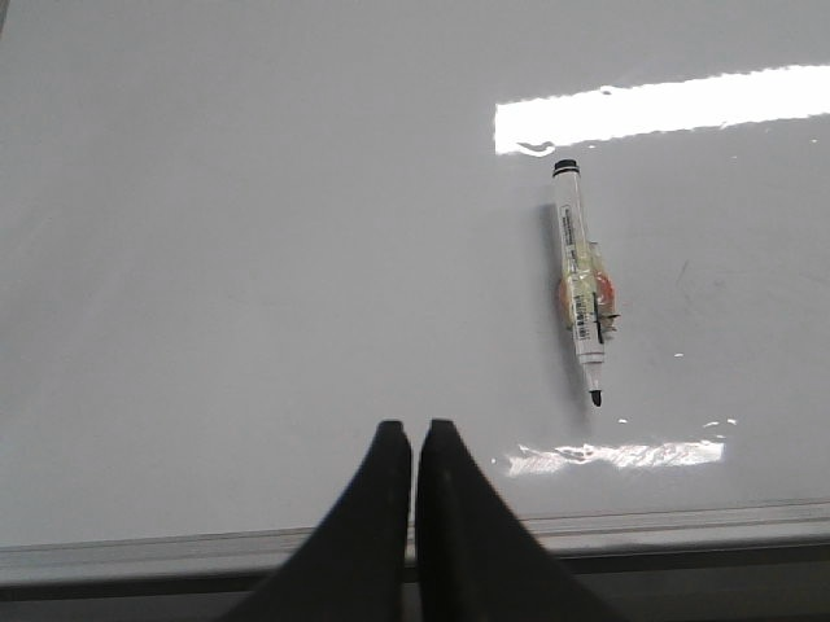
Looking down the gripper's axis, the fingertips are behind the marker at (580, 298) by 214 mm.
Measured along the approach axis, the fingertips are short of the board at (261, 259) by 271 mm.
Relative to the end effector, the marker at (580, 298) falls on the right.
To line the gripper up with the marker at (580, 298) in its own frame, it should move 90 mm to the right and 53 mm down.
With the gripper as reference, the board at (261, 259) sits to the left.
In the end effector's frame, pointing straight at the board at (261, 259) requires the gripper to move down.
